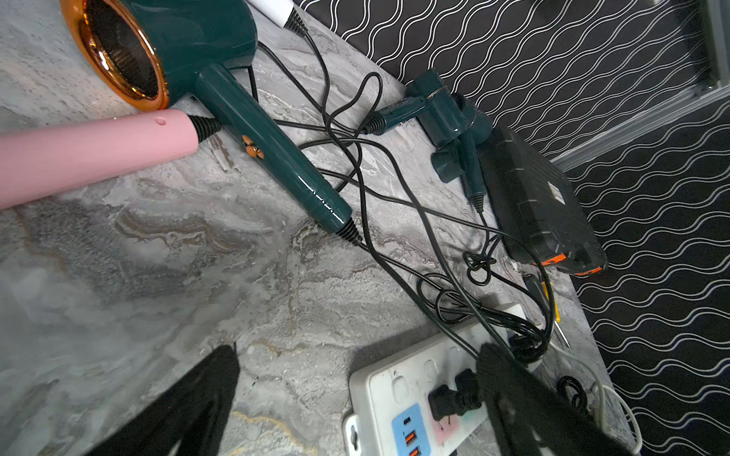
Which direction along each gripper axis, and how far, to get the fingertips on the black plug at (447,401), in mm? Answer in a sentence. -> The fingertips will meet the black plug at (447,401) after a gripper-frame move of 77 millimetres to the right, 149 millimetres down and 68 millimetres forward.
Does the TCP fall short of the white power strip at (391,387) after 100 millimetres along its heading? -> no
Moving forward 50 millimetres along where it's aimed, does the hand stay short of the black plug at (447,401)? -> yes
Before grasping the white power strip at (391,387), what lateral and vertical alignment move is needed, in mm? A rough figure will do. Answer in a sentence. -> Translate 26 millimetres to the right and 119 millimetres down.
